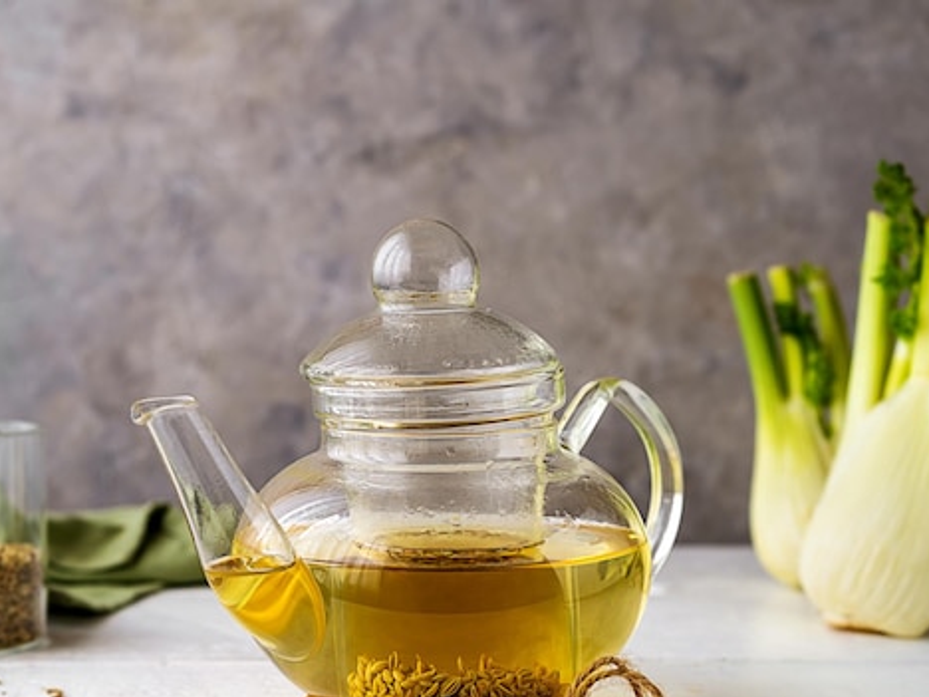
<question>What is the distance between the camera and the glass teapot?</question>
<answer>31 in</answer>
<question>How far is the teapot lid at pixel (431, 344) to the herbal tea infusion at pixel (441, 618)?</question>
<answer>3 in</answer>
<question>Depth ordering question: the spot at (36, 408) in front of the spot at (560, 678) relative to the camera?</question>
<answer>no</answer>
<question>Is the spot at (294, 169) more in the foreground than the spot at (419, 288)?</question>
<answer>no</answer>
<question>Tell me how far into the scene the teapot lid sits, measured from the camera.</question>
<answer>31 in</answer>
<question>From the camera, how far is the herbal tea infusion?</question>
<answer>31 in</answer>
<question>how far is it the glass teapot at pixel (431, 507) to the spot at (294, 169)</question>
<answer>20 in</answer>
